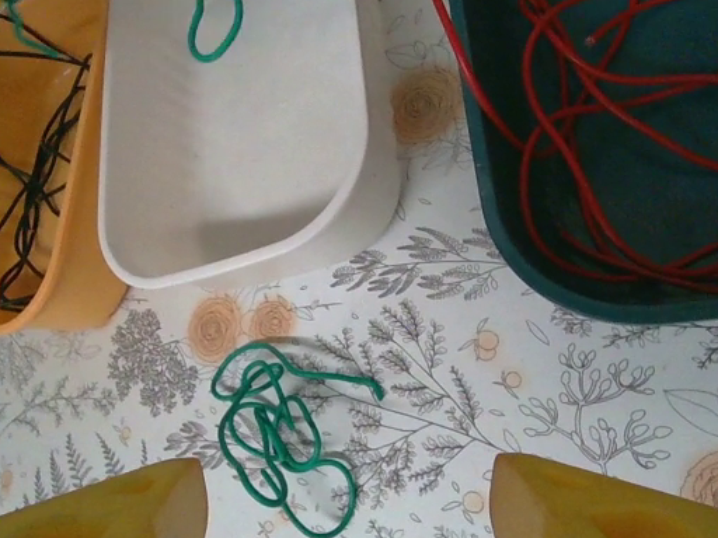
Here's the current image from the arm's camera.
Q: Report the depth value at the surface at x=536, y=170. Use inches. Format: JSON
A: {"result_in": 9}
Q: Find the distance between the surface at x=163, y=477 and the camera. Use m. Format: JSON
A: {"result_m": 0.08}
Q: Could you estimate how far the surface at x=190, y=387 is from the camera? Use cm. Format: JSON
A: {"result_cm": 32}
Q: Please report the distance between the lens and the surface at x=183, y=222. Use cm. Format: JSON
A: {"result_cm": 33}
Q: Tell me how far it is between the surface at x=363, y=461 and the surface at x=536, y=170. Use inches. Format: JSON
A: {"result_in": 6}
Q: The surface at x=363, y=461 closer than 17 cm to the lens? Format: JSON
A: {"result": false}
